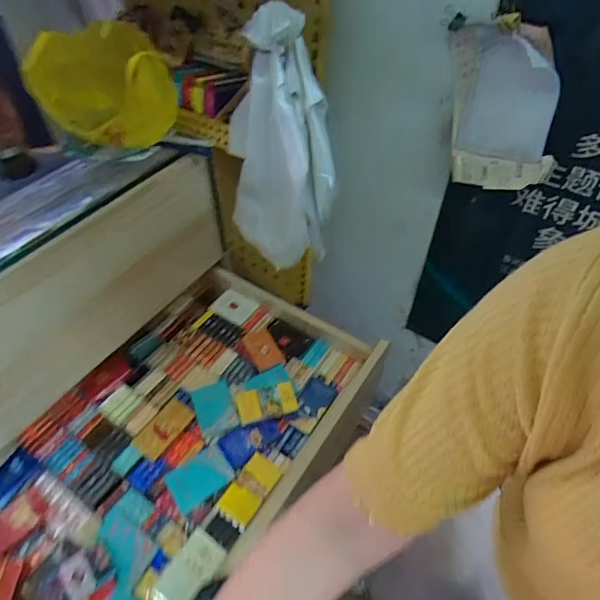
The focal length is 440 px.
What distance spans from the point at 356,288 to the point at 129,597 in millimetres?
747

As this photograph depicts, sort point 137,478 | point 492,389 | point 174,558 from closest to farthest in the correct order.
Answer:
point 492,389 < point 174,558 < point 137,478

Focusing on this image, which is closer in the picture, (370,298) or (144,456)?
(144,456)

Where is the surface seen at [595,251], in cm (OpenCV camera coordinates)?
(14.6, -2.4, 22.1)

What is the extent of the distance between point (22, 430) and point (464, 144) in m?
0.871

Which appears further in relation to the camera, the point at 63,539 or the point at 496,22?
the point at 63,539

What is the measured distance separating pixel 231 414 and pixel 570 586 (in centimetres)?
58.7

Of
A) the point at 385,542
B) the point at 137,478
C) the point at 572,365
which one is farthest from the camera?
the point at 137,478

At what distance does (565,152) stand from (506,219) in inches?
6.33

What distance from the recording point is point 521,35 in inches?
21.33

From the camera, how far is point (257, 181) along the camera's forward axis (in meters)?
0.712

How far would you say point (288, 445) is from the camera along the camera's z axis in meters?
0.766

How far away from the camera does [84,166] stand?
731 mm

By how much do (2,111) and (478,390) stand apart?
29.48 inches

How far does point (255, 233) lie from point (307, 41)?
290mm

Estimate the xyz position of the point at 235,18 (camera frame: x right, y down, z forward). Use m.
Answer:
(-0.102, -0.451, 0.707)

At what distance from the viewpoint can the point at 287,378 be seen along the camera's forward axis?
843 millimetres

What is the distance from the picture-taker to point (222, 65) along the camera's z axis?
2.480 feet

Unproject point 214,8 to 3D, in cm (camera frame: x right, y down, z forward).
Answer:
(-13.7, -47.0, 71.4)

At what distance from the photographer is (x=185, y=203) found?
2.665ft

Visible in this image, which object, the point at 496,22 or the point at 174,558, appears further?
the point at 174,558

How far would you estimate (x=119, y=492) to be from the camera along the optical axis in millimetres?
714

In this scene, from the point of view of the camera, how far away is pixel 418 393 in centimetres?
30.5
